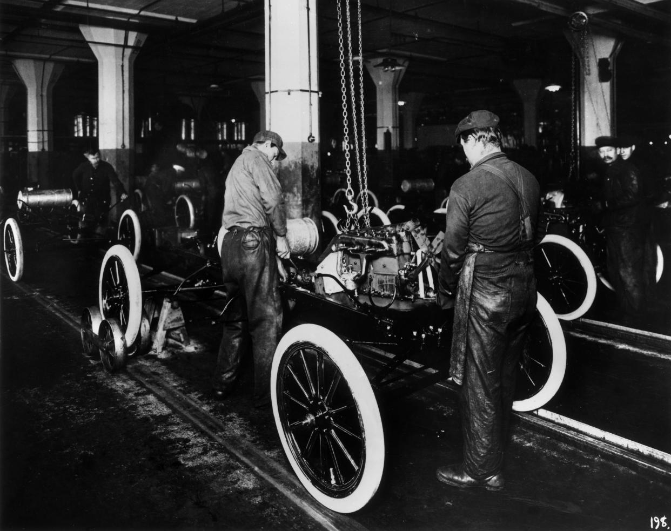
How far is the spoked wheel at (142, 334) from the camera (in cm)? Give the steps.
Edge pixels: (147, 313), (129, 357)
Physical size ≈ 40.4 cm
Size in pixels = √((147 − 129)² + (357 − 313)²) = 48 px
Focal length ≈ 560 px
Depth = focal length × physical size / size in pixels = 560 × 40.4 / 48 = 471.3 cm
